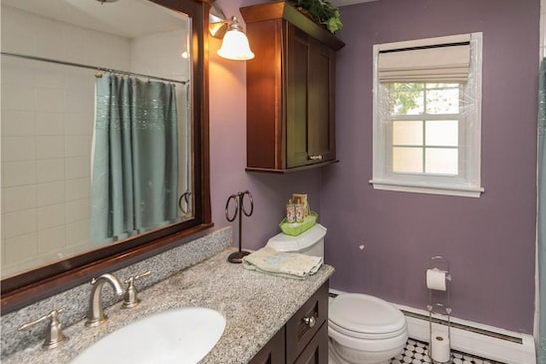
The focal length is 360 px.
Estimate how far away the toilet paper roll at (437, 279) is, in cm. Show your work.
Opposite edges: (436, 268), (436, 290)
Real span ≈ 13.9 cm
Span in pixels = 290 - 268 = 22 px
Depth = focal length × real span / span in pixels = 360 × 13.9 / 22 = 227.5 cm
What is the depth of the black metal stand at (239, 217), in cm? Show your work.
Opposite edges: (239, 191), (239, 263)
Real span ≈ 34.9 cm
Span in pixels = 263 - 191 = 72 px
Depth = focal length × real span / span in pixels = 360 × 34.9 / 72 = 174.5 cm
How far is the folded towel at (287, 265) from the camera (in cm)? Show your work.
Opposite edges: (244, 256), (319, 270)
Real span ≈ 31.6 cm
Span in pixels = √((319 - 244)² + (270 - 256)²) = 76 px
Depth = focal length × real span / span in pixels = 360 × 31.6 / 76 = 149.7 cm
